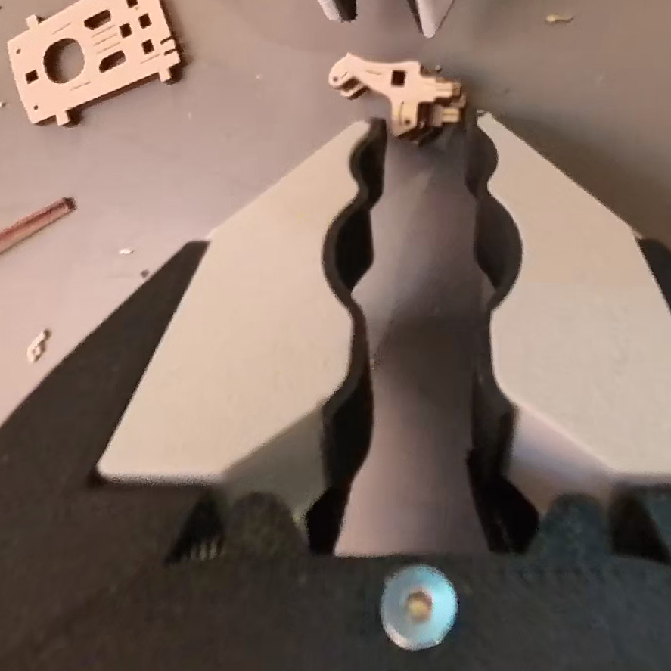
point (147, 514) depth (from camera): 6.9 cm
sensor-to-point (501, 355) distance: 7.6 cm
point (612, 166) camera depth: 13.4 cm
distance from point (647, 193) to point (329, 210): 8.3 cm
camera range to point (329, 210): 10.0 cm
